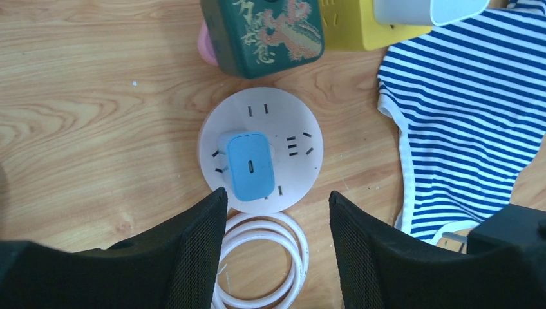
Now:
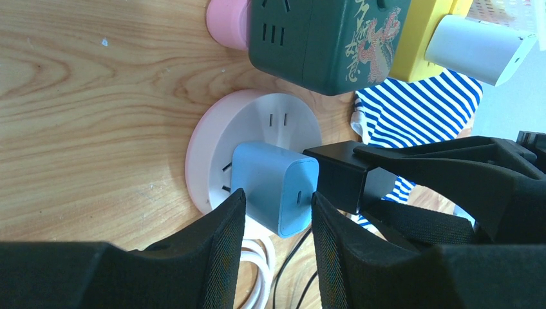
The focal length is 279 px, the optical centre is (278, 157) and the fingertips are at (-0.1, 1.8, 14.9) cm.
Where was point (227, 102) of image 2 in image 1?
[218, 106]
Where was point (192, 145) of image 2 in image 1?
[199, 143]
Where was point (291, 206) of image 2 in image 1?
[244, 176]
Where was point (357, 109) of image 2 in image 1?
[380, 93]
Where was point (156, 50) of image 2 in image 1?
[168, 80]
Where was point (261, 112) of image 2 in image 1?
[237, 106]
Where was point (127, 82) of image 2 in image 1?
[152, 105]
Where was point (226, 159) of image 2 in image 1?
[214, 148]
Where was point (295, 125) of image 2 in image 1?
[279, 112]
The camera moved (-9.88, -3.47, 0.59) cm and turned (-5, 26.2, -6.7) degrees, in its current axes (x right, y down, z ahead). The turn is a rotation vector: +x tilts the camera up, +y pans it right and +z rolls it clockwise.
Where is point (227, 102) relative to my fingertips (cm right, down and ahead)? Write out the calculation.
Same point in image 1: (218, 106)
Lens distortion: small
Corrected for the turn = (218, 106) rotated by (5, -26.2, 6.7) degrees = (65, 47)
Parallax in x = 65 - 227 = -162 px
Pixels from centre = 65 - 278 = -213 px
Depth = (focal length * move right - pixels from centre * move ahead) / parallax = (279 * (-9.88) - (-213) * 0.59) / (-162) = (-2756.52 - (-125.67)) / (-162) = -2630.85 / (-162) = 16.2 cm
Right of the camera = (x - centre x) * depth / focal length = (227 - 278) * 16.2 / 279 = -3.0 cm
Down from the camera = (y - centre y) * depth / focal length = (102 - 157) * 16.2 / 279 = -3.2 cm
Offset = (right, down, depth) - fingertips = (-3.0, -3.2, 16.2) - (-0.1, 1.8, 14.9) = (-2.9, -5.0, 1.3) cm
Between the fingers? no
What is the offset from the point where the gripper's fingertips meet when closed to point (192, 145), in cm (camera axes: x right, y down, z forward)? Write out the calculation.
Same point in image 1: (199, 143)
Lens distortion: small
Corrected for the turn = (199, 143) rotated by (5, -26.2, 6.7) degrees = (30, 89)
Parallax in x = 30 - 192 = -162 px
Pixels from centre = 30 - 278 = -248 px
Depth = (focal length * move right - pixels from centre * move ahead) / parallax = (279 * (-9.88) - (-248) * 0.59) / (-162) = (-2756.52 - (-146.32)) / (-162) = -2610.2 / (-162) = 16.1 cm
Right of the camera = (x - centre x) * depth / focal length = (192 - 278) * 16.1 / 279 = -5.0 cm
Down from the camera = (y - centre y) * depth / focal length = (145 - 157) * 16.1 / 279 = -0.7 cm
Offset = (right, down, depth) - fingertips = (-5.0, -0.7, 16.1) - (-0.1, 1.8, 14.9) = (-4.9, -2.5, 1.2) cm
Between the fingers? no
